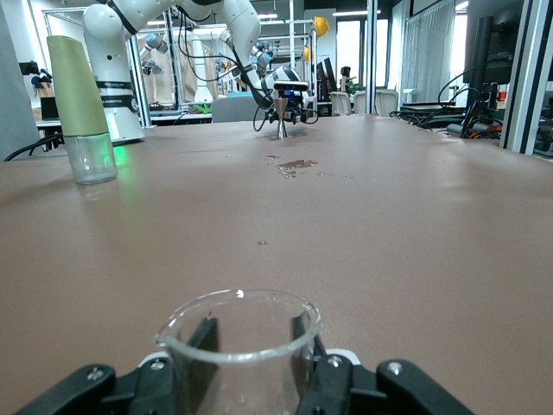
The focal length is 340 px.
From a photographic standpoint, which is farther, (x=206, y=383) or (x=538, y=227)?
(x=538, y=227)

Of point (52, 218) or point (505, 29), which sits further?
point (505, 29)

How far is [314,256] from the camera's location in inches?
11.38

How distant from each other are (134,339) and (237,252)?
12.3 cm

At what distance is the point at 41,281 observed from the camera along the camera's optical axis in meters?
0.27

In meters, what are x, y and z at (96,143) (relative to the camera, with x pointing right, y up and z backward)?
(-0.314, 0.114, -0.573)

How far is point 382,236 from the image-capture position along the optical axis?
320mm

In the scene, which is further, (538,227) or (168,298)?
(538,227)

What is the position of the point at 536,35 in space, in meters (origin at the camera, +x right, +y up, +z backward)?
(0.411, 0.276, -0.530)

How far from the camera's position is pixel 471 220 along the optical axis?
0.35m

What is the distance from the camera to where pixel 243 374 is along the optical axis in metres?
0.12

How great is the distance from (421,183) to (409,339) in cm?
34.2

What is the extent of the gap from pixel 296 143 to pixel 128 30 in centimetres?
63.8

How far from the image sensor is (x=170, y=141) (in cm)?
110.5

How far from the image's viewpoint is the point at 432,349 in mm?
180

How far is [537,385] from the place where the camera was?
156 mm

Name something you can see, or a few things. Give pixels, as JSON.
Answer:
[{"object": "beaker", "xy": [243, 347]}]

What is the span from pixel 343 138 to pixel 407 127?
32.0 cm
